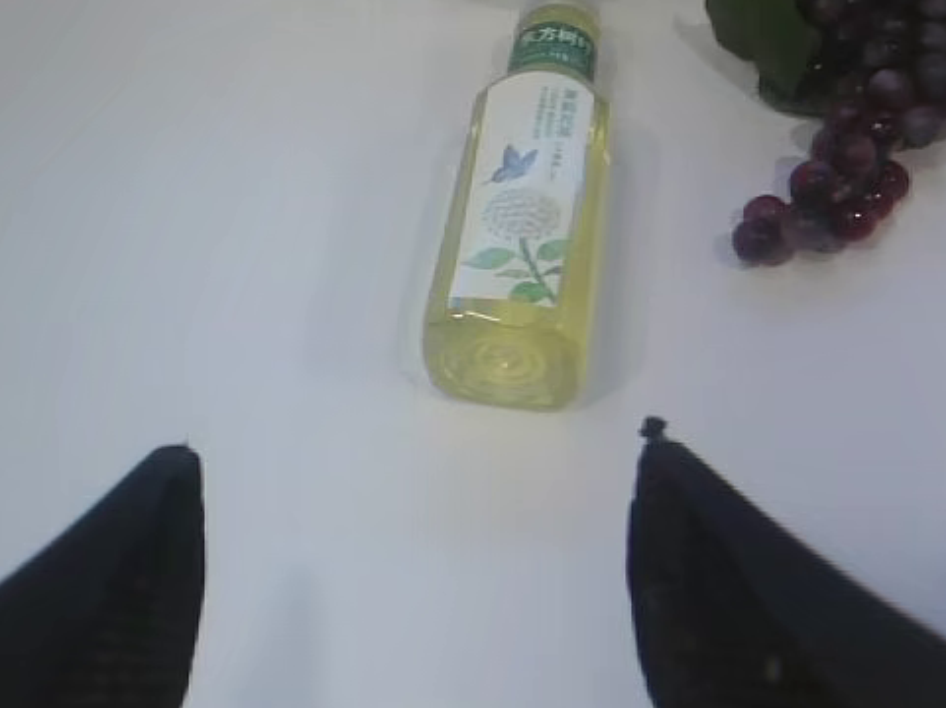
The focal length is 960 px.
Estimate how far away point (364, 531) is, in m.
0.360
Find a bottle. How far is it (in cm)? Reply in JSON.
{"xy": [508, 319], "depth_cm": 33.8}
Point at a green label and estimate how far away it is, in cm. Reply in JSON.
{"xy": [547, 44], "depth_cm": 43.6}
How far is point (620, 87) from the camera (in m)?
0.488
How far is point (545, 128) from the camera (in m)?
0.389
